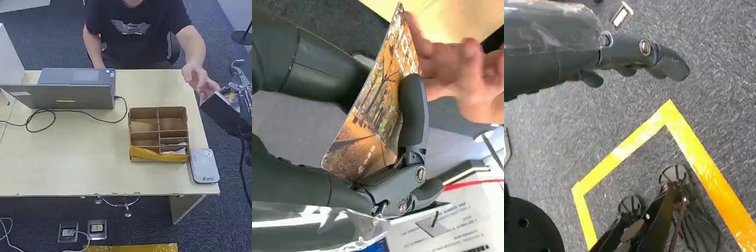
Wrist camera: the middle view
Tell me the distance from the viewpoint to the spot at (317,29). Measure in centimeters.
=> 128 centimeters.
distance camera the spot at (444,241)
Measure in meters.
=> Maybe 5.18 meters.
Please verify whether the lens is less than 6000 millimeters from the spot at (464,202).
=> Yes.
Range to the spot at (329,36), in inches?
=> Maybe 53 inches.
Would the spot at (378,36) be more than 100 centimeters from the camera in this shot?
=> Yes.
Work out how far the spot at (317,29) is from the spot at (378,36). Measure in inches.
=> Close to 15 inches.
